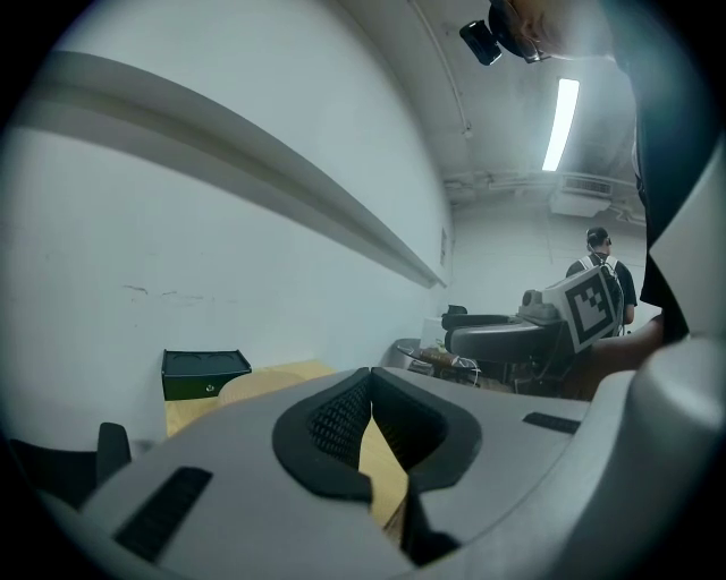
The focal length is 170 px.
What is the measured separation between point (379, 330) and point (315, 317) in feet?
2.046

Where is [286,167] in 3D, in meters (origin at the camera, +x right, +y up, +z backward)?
(-0.282, 0.432, -0.507)

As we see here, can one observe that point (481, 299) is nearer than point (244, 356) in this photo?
No

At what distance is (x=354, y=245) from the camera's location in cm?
95.5

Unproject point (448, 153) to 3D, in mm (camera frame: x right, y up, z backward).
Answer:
(1099, 1781, -1795)

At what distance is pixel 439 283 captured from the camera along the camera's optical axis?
2.475 metres

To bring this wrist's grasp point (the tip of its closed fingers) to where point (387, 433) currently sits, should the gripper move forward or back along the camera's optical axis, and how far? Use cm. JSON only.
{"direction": "back", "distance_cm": 2.4}

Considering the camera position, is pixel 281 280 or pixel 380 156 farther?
pixel 380 156

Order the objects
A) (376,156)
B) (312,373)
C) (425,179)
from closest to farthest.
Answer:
(312,373) < (376,156) < (425,179)

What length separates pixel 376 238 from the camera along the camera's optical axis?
112.6cm

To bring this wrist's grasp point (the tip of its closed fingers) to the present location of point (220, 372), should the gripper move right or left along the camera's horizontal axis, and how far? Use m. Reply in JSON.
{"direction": "left", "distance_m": 0.398}

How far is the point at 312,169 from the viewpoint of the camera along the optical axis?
51.9 centimetres

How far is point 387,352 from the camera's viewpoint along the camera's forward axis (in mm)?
1425

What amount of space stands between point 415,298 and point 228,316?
5.618ft

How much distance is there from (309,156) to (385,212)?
52.1 centimetres

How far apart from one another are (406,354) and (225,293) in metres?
1.109

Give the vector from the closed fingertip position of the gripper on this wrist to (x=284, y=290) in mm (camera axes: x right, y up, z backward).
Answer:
(-328, 42, -527)

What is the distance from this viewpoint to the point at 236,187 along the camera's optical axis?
436 millimetres

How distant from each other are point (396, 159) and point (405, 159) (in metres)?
0.195

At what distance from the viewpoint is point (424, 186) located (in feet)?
4.931

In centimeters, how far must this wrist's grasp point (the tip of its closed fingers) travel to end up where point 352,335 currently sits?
93.5

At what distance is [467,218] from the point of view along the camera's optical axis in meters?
2.720

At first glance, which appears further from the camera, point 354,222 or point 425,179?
point 425,179

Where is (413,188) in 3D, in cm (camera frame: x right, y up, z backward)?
(38.8, 80.4, -125.0)

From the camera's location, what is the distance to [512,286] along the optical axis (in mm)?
2201

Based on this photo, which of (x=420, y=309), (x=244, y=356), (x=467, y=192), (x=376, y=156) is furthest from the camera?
(x=467, y=192)

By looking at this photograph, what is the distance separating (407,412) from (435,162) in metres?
2.621
